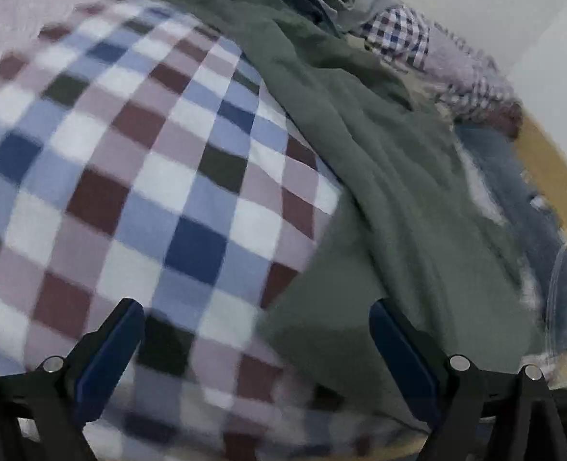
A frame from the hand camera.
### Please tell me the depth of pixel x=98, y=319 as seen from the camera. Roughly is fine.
0.11 meters.

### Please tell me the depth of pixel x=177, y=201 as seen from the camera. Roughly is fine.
0.14 meters.

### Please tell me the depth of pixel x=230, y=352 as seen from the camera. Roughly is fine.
0.14 meters.

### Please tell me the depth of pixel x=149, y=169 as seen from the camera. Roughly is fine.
0.14 meters.

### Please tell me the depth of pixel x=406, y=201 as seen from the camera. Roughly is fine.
0.24 meters.

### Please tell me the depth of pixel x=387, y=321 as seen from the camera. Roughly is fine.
0.10 meters.

